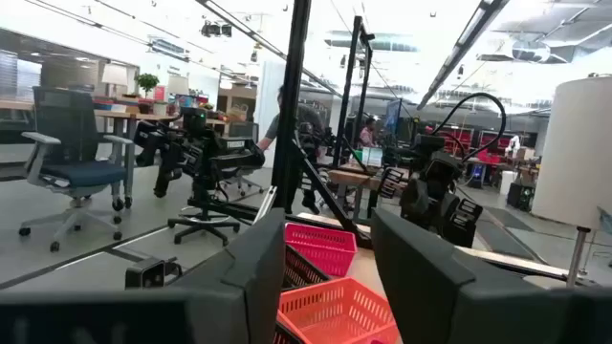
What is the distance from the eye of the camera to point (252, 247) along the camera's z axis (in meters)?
0.073

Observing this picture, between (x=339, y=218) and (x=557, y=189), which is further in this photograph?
(x=339, y=218)

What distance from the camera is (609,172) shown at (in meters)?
0.460

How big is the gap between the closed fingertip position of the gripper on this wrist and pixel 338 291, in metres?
0.379

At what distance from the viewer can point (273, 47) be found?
15.327 feet

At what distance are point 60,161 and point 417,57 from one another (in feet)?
13.887

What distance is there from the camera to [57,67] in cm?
335.8

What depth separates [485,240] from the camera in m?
3.191

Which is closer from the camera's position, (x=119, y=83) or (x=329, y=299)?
(x=329, y=299)

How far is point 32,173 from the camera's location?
1.895 meters

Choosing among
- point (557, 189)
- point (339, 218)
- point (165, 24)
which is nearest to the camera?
point (557, 189)

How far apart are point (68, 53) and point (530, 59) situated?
581.1cm

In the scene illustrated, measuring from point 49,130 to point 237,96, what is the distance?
110.06 inches

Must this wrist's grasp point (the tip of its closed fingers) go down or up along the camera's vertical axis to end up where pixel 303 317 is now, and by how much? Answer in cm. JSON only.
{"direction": "down", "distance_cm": 18.1}

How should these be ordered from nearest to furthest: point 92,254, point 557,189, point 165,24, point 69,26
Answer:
point 557,189
point 92,254
point 69,26
point 165,24

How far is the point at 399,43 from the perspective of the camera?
14.111 feet

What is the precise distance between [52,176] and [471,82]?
16.004ft

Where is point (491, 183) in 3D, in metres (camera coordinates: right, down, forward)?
(2.947, 0.177, 4.870)

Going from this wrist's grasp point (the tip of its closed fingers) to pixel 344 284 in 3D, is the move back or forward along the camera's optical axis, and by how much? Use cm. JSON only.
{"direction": "forward", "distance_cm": 34.9}

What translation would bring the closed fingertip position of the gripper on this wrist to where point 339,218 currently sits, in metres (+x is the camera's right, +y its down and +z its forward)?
(0.074, 0.094, 0.659)

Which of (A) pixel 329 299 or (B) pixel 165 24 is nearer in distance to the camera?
(A) pixel 329 299

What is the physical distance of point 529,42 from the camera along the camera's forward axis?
4.140 metres

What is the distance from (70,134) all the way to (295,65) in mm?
2130

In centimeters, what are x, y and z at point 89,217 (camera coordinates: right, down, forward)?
(-162.6, 33.6, 231.3)

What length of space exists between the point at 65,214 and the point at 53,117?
67.1 cm

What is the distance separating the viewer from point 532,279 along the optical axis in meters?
0.687

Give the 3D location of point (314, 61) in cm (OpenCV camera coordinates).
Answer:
(12.3, -159.9, 445.6)
